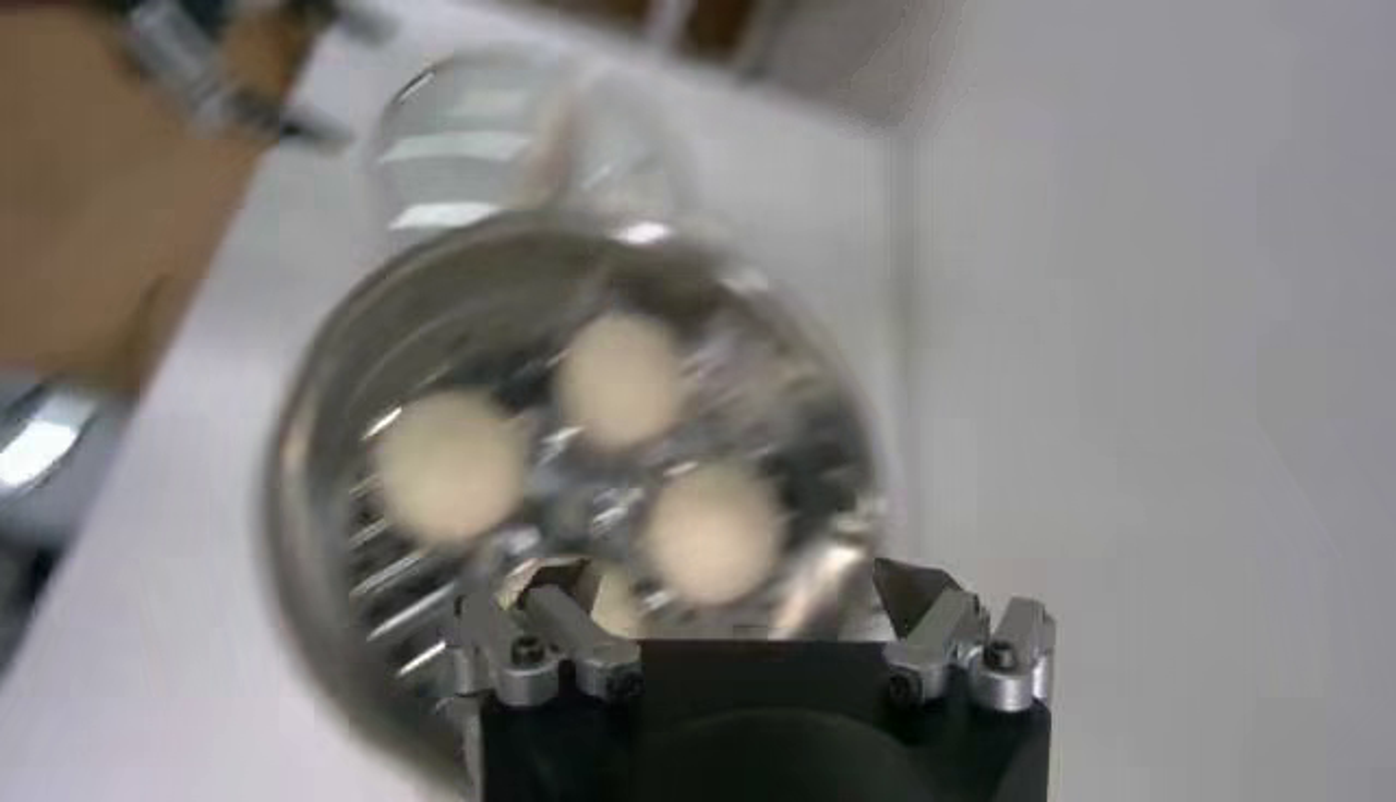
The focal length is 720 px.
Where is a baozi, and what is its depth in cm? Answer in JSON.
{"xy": [616, 375], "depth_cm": 39.3}
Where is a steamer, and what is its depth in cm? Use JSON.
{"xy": [308, 467], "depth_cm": 34.7}
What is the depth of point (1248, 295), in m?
0.371
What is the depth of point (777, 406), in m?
0.405
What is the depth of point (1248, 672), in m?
0.329
